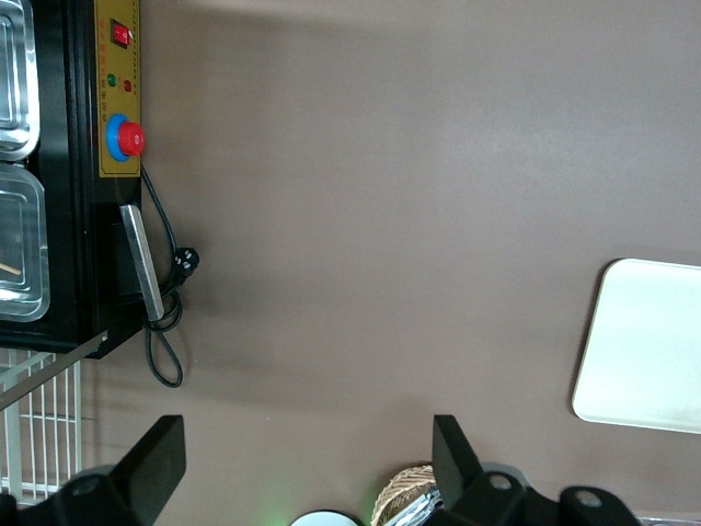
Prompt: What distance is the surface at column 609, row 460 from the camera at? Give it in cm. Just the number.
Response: 66.8

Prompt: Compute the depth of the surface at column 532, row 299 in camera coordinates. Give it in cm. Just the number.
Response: 61.6

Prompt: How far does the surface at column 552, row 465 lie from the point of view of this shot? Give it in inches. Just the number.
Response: 26.5

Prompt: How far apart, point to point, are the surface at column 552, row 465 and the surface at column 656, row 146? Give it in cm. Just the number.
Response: 49.8

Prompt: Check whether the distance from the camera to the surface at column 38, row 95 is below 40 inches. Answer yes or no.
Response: Yes

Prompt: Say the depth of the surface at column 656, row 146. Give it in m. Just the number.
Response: 0.569

